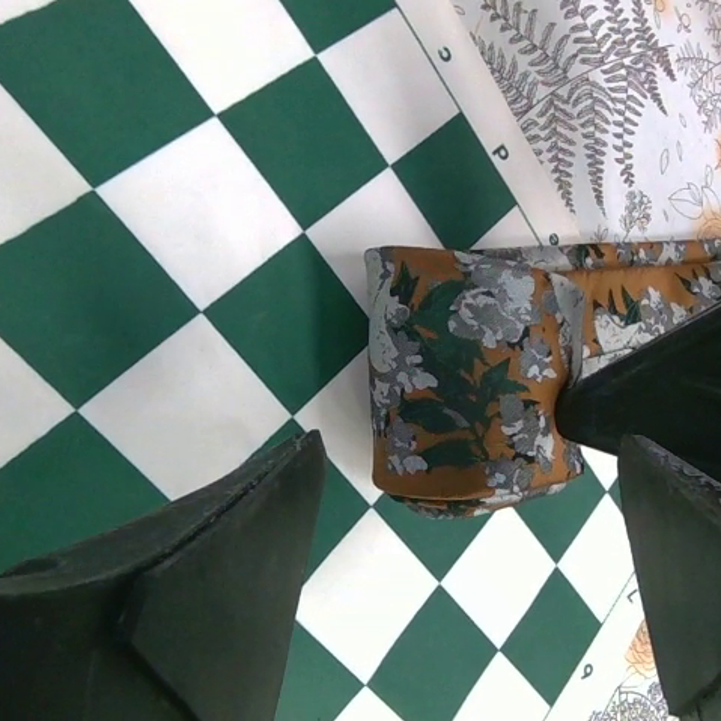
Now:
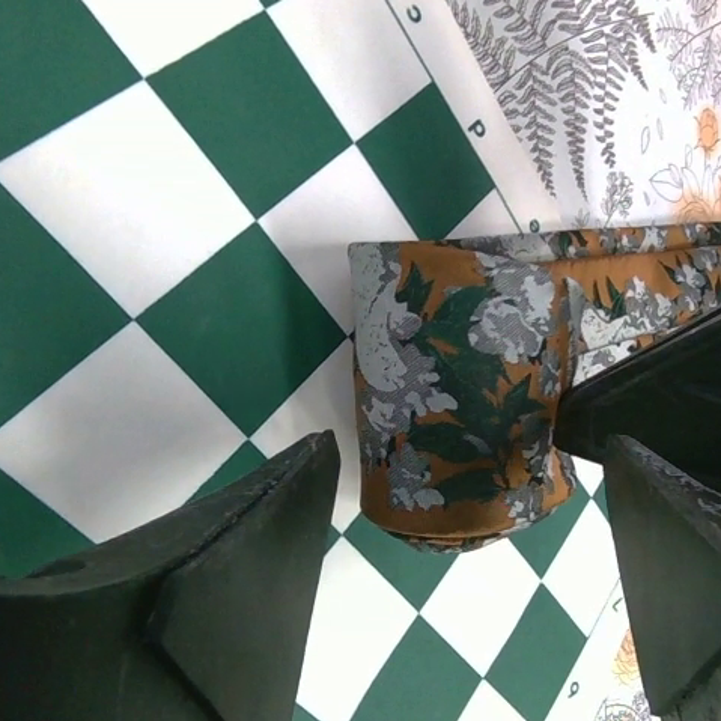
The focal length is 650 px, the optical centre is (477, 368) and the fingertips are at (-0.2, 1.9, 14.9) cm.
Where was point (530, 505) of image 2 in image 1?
[515, 478]
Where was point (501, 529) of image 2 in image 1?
[482, 496]
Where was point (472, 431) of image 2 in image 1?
[450, 406]
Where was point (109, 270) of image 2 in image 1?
[184, 271]
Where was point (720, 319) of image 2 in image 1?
[709, 313]
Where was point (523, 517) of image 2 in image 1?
[504, 488]
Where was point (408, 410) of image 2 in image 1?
[399, 387]
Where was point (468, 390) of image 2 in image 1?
[447, 370]
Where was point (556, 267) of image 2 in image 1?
[572, 275]
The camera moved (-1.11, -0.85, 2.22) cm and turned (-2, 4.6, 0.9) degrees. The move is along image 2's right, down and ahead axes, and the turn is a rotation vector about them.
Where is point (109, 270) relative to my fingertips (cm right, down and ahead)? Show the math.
Match in image 1: (184, 271)
Lens distortion: small, but there's too little parallax to triangulate reliably
Estimated depth ~ 13.4 cm
Right of the camera = (x - centre x) * depth / focal length = (109 - 477) * 13.4 / 650 = -7.6 cm
Down from the camera = (y - centre y) * depth / focal length = (270 - 368) * 13.4 / 650 = -2.0 cm
Offset = (right, down, depth) - fingertips = (-7.6, -2.0, 13.4) - (-0.2, 1.9, 14.9) = (-7.4, -3.9, -1.5) cm
Between the fingers? no
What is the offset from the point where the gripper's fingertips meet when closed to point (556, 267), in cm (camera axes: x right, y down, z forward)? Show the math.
Match in image 1: (572, 275)
Lens distortion: small
Without the rotation = (572, 275) rotated by (2, -4.6, -0.9) degrees = (518, 252)
Parallax in x = 518 - 556 = -38 px
Pixels from centre = 518 - 477 = 41 px
Depth = (focal length * move right - pixels from centre * move ahead) / parallax = (650 * (-1.11) - 41 * 2.22) / (-38) = (-721.5 - 91.02) / (-38) = -812.52 / (-38) = 21.4 cm
Right of the camera = (x - centre x) * depth / focal length = (556 - 477) * 21.4 / 650 = 2.6 cm
Down from the camera = (y - centre y) * depth / focal length = (267 - 368) * 21.4 / 650 = -3.3 cm
Offset = (right, down, depth) - fingertips = (2.6, -3.3, 21.4) - (-0.2, 1.9, 14.9) = (2.8, -5.2, 6.5) cm
Between the fingers? no
